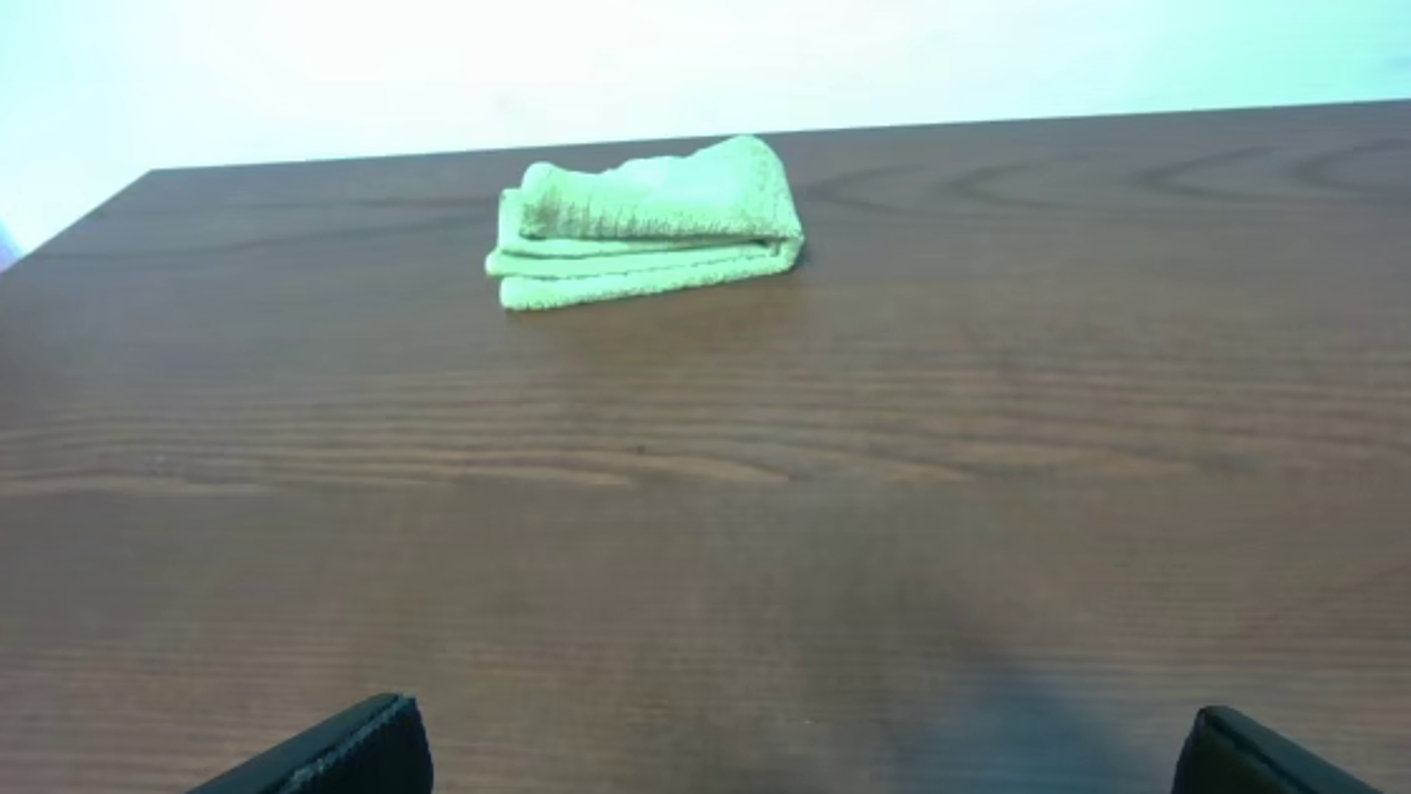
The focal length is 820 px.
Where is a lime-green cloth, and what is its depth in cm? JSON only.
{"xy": [663, 225], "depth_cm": 41.8}
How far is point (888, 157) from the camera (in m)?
0.539
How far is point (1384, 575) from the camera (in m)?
0.271
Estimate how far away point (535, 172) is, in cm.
40.8
